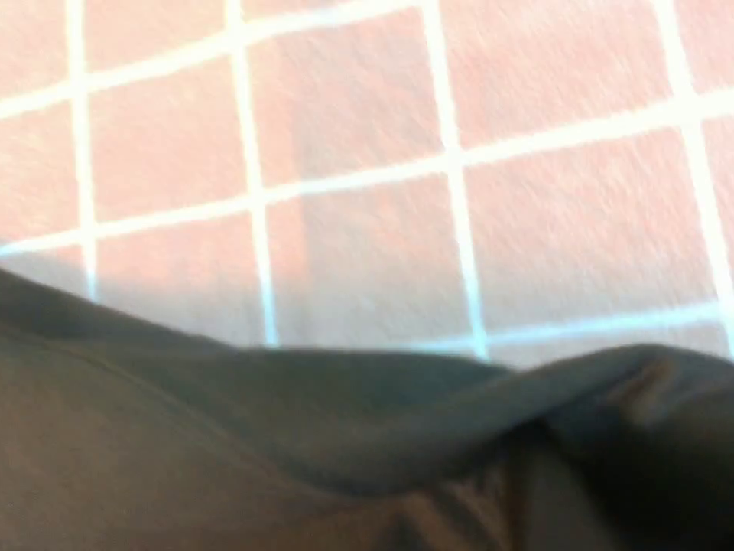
Operator: Camera distance of the spot at (108, 51)? Give it in mm.
Robot: 173 millimeters
Operator: please estimate depth for the spot at (444, 160)
Give it in mm.
Robot: 144 millimeters
Operator: Is the spot at (531, 116) in excess of 90 millimeters from the lens?
Robot: yes
Operator: Tell me if the spot at (443, 307) is beyond 300 millimeters from the camera.
Robot: no
Operator: how far away is the spot at (537, 71) from the camera in this shot
Give it in mm.
Robot: 141 millimeters
Operator: Can you tell how far the spot at (352, 347) is from the camera? Give it in mm.
Robot: 143 millimeters
